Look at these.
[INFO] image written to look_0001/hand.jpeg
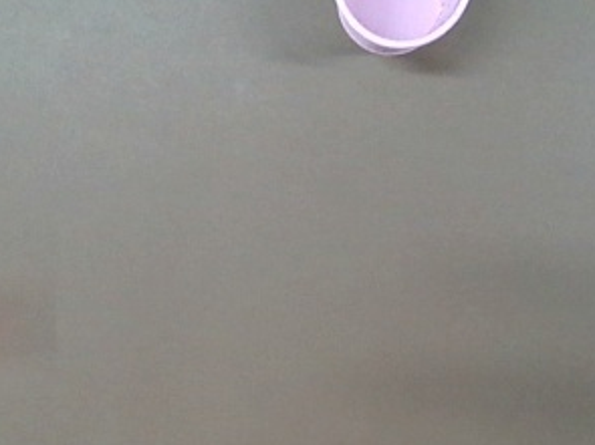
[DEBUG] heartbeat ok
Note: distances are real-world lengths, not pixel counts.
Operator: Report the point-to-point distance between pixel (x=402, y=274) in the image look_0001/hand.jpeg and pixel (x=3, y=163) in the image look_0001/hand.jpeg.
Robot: 335 millimeters
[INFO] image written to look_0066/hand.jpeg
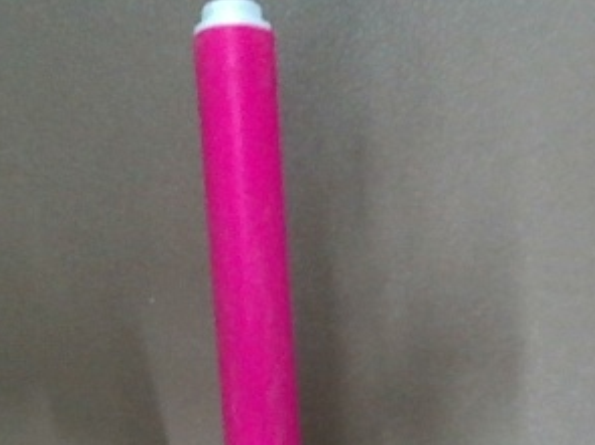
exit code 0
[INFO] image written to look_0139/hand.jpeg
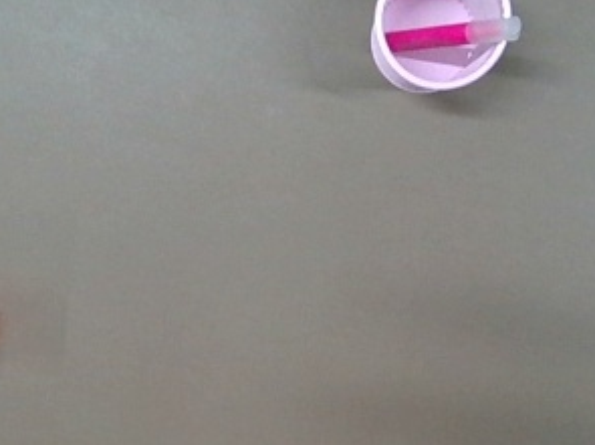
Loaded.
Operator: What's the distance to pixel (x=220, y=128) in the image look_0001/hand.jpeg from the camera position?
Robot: 626 millimeters
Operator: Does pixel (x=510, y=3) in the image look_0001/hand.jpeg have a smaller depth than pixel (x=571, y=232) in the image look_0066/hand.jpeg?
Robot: no
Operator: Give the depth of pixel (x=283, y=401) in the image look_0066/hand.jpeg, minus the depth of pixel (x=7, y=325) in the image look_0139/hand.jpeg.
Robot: -513 millimeters
